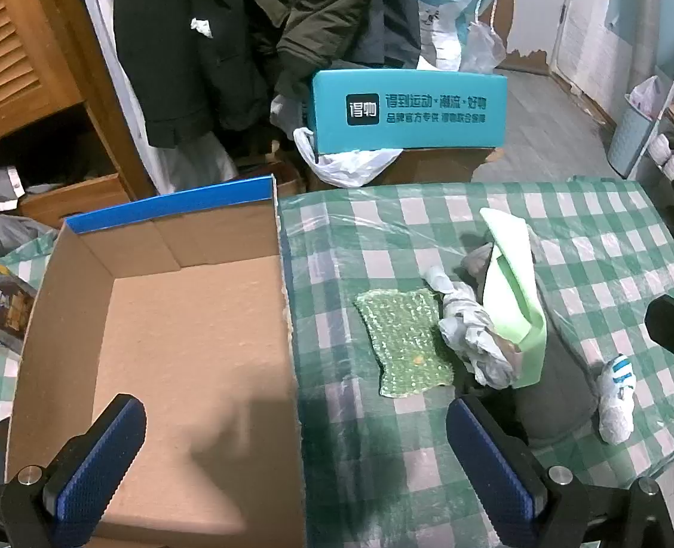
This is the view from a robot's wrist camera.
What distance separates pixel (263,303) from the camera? 14.3 in.
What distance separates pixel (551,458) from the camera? 10.6 in.
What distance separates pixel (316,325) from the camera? 13.5 in.
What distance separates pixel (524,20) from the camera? 50.2 in.
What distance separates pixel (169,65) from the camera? 18.1 in.
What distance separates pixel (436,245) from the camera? 16.1 in.
